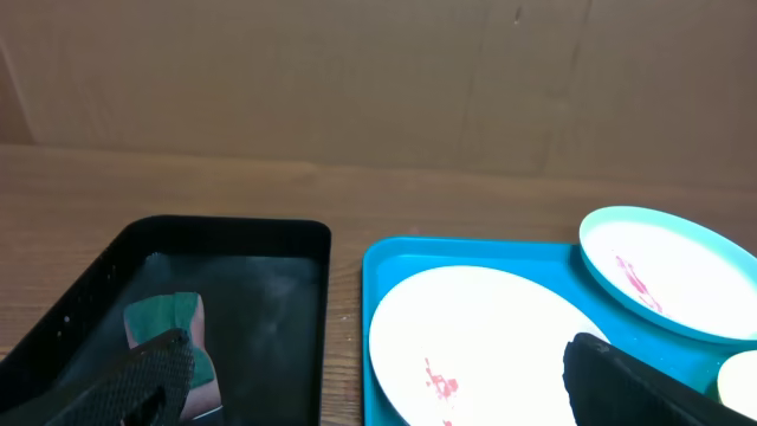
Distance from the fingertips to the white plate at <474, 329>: 9.7 inches.
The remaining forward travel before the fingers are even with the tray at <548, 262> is 11.1 inches.
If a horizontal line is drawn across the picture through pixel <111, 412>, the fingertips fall above it.
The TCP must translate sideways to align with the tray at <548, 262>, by 7.2 inches to the right.
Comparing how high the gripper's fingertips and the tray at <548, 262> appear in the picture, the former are lower.
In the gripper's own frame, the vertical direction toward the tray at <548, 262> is down.
